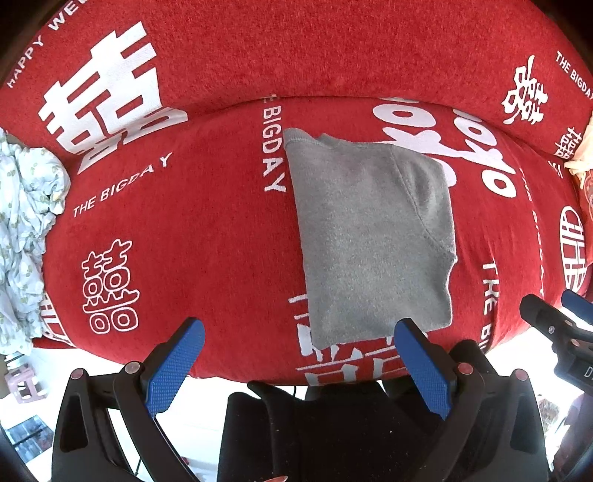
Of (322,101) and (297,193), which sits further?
(322,101)

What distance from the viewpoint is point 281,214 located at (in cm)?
33.0

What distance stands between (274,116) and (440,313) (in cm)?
42.4

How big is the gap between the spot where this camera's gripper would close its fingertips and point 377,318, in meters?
0.176

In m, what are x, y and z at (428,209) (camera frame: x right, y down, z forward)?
(0.181, -0.058, 0.277)

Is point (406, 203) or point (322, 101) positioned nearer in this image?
point (406, 203)

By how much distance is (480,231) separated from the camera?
1.014 ft

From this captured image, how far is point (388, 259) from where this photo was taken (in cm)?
27.0

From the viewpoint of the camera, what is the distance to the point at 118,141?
1.211ft

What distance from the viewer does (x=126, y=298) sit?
324 mm

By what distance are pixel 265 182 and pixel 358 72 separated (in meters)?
0.248

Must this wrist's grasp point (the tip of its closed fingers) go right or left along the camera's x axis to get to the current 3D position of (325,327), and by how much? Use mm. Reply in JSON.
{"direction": "right", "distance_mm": 34}

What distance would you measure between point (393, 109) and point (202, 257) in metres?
0.444

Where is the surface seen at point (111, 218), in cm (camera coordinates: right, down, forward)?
(-36.6, -6.5, 34.0)

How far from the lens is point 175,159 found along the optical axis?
35.3 cm

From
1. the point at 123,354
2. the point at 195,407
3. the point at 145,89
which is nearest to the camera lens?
the point at 145,89

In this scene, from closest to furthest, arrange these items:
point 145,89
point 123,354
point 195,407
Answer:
point 145,89
point 123,354
point 195,407

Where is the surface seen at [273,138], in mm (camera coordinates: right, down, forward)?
(-40, -191, 355)

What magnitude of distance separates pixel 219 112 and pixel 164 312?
387 mm

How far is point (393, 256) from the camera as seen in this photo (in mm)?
271

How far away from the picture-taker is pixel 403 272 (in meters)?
0.271

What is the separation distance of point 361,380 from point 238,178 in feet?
1.276

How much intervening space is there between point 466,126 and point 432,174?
0.825 ft

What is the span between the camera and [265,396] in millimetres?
305

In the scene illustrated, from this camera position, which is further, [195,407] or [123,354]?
[195,407]

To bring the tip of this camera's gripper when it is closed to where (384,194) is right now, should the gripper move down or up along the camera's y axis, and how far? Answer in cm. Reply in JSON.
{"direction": "up", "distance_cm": 10.9}

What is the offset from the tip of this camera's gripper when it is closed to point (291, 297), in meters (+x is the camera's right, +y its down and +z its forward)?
(-0.007, 0.029, 0.184)
